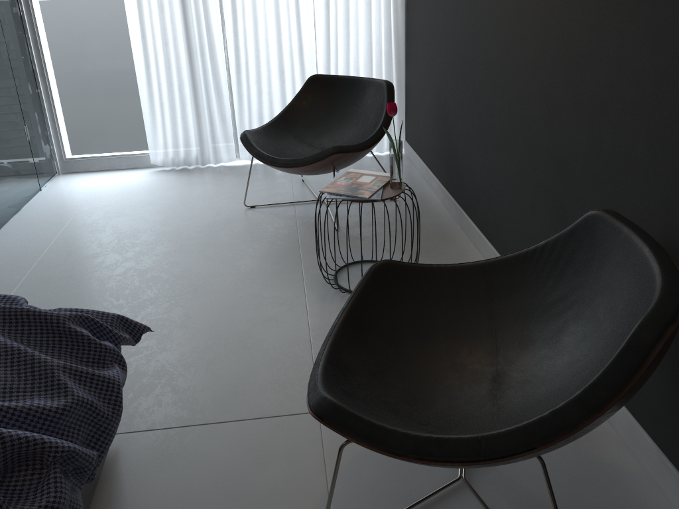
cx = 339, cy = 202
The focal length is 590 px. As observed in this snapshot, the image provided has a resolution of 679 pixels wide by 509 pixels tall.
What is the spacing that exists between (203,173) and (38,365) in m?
2.97

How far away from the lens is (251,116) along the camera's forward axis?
4137 millimetres

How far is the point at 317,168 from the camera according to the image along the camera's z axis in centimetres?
302

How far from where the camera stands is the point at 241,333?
2.25 metres

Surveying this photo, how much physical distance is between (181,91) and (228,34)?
50 cm

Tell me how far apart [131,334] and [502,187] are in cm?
161

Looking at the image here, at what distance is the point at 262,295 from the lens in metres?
2.51

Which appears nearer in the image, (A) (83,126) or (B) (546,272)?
(B) (546,272)

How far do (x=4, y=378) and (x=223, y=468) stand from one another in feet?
2.38

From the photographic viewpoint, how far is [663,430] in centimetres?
150

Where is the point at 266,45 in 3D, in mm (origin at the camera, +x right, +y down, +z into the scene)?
(-491, -1062, 3964)

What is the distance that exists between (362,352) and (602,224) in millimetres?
701

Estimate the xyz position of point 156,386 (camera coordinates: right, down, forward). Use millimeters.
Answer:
(-619, 623, 1976)

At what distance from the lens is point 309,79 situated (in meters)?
3.61

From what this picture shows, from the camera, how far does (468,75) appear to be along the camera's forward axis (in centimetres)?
280

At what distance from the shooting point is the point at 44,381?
116cm

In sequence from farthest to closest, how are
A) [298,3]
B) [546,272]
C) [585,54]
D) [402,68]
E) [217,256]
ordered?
[402,68] → [298,3] → [217,256] → [585,54] → [546,272]

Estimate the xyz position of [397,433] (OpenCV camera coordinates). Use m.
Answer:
(0.11, 0.45, 1.14)

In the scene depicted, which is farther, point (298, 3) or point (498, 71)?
point (298, 3)

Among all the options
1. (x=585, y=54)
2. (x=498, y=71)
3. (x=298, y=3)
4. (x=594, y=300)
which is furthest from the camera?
(x=298, y=3)

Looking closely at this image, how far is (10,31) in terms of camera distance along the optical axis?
142 inches

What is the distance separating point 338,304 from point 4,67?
2.56 meters

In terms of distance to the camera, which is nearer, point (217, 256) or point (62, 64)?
point (217, 256)
